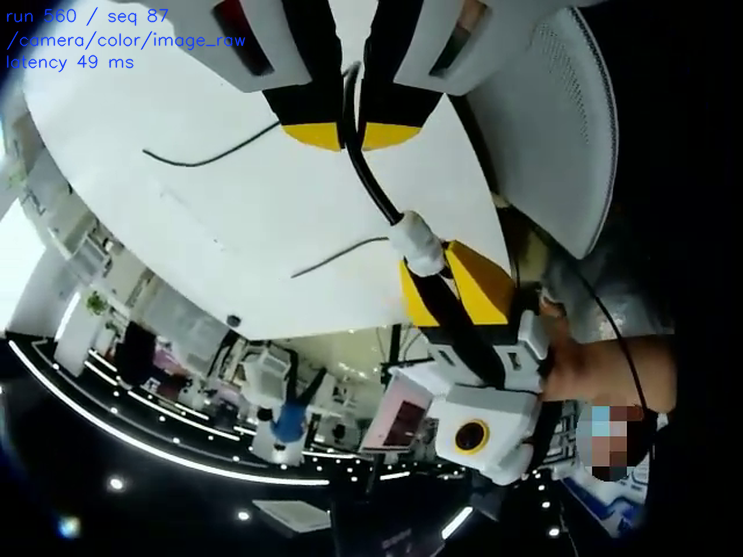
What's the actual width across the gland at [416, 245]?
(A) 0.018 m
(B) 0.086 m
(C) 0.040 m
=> A
